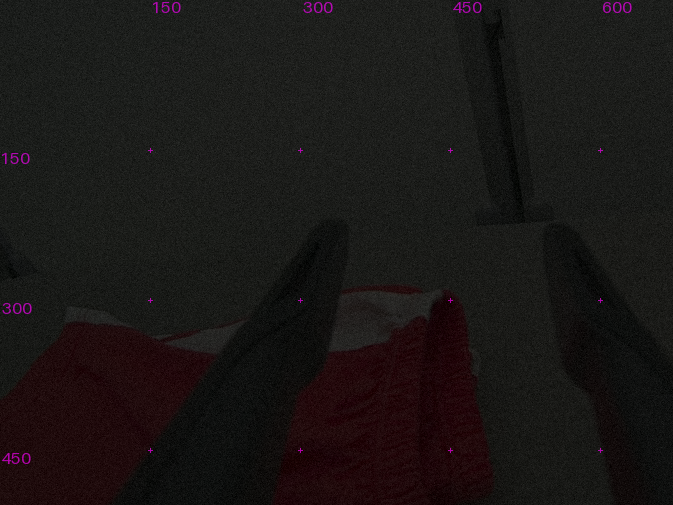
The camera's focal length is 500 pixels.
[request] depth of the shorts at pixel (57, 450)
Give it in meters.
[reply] 0.292 m.
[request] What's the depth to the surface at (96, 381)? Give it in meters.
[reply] 0.333 m.
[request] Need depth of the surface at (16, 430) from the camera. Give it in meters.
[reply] 0.317 m.
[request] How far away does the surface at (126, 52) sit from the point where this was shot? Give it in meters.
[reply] 0.772 m.
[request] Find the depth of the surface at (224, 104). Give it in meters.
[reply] 0.755 m.
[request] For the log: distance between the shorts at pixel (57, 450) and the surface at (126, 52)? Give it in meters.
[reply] 0.639 m.
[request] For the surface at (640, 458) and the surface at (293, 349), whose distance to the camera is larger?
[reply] The surface at (293, 349).
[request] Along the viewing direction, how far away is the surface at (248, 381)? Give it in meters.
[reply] 0.075 m.
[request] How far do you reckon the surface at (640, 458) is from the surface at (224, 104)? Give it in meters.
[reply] 0.764 m.
